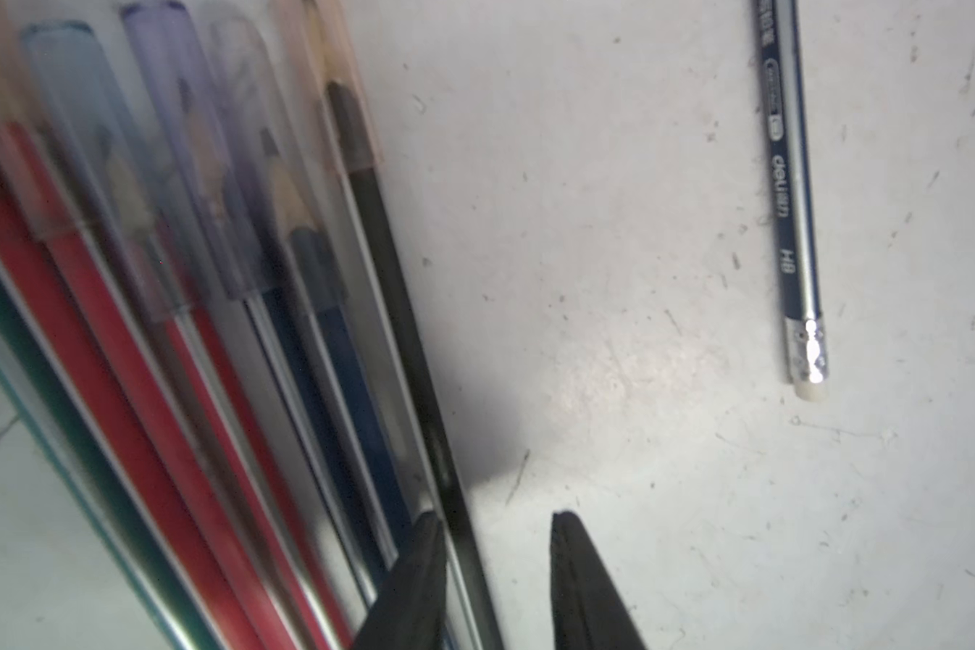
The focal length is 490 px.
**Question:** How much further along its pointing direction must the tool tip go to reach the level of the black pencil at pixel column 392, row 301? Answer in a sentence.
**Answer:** Along the gripper's pointing direction, the black pencil at pixel column 392, row 301 lies ahead of the fingertips by 2 cm.

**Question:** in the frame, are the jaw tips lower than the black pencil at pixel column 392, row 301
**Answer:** Yes.

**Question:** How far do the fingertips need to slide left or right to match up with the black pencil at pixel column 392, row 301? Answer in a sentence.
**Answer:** Compared with the fingertips, the black pencil at pixel column 392, row 301 sits off to the side by 2 cm to the left.

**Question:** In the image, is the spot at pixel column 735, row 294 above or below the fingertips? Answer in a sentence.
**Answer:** The spot at pixel column 735, row 294 appears above the fingertips in the image.

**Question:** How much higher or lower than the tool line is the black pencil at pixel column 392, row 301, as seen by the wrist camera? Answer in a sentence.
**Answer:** In tool coordinates, the vertical delta from the gripper's pointing axis to the black pencil at pixel column 392, row 301 is 4 cm up.

